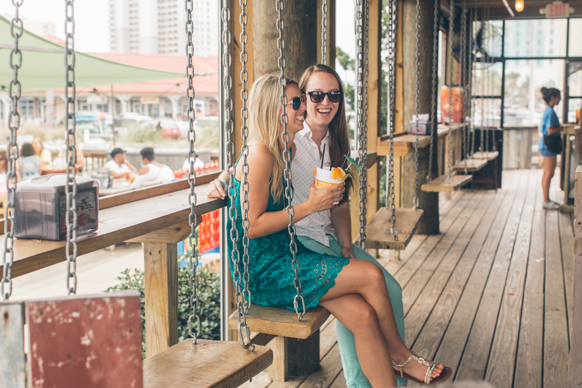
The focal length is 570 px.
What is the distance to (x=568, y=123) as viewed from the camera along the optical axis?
28.1 ft

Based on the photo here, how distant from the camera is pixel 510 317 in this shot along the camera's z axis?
3453 mm

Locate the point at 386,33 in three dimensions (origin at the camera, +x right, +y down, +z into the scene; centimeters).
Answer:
(116, -194, 689)

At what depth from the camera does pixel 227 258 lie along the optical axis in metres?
2.80

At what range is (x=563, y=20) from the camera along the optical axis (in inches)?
403

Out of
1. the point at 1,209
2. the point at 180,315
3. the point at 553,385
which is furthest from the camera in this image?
the point at 1,209

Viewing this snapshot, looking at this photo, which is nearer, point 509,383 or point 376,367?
point 376,367

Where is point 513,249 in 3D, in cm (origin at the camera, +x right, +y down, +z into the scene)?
(199, 50, 509)

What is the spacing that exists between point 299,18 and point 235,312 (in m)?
1.32

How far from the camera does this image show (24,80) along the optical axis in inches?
342

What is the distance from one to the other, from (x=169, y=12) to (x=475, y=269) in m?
9.66

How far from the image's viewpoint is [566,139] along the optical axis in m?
7.29

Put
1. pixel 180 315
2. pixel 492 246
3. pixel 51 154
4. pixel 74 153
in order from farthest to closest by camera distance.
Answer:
pixel 51 154 > pixel 492 246 > pixel 180 315 > pixel 74 153

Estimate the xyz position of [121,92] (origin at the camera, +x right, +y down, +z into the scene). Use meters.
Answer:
(-5.12, -3.05, 17.19)

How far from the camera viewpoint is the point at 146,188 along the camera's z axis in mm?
2152

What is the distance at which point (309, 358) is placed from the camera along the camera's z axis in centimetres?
285

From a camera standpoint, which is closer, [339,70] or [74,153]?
[74,153]

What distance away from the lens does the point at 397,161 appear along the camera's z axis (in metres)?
5.57

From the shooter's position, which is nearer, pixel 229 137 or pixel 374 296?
pixel 229 137

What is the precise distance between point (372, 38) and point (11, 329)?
4.32 m

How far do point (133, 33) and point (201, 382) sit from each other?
1256 centimetres

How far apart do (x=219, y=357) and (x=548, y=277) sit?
3438mm

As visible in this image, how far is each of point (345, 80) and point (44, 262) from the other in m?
5.41
